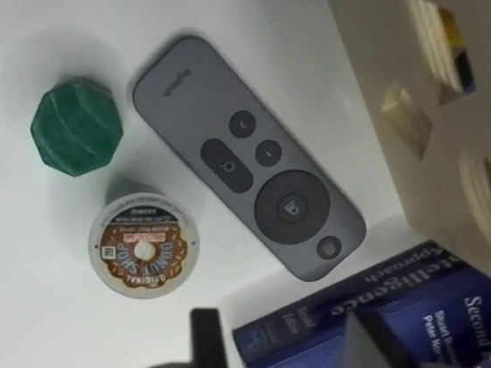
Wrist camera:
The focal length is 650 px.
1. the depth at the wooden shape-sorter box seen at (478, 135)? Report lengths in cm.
22.2 cm
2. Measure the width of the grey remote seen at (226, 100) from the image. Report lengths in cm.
4.7 cm
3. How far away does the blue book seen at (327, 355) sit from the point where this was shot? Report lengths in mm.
318 mm
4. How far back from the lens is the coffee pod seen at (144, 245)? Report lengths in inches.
11.4 in
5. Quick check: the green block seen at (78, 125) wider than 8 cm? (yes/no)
no
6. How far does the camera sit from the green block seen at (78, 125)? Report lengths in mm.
278 mm
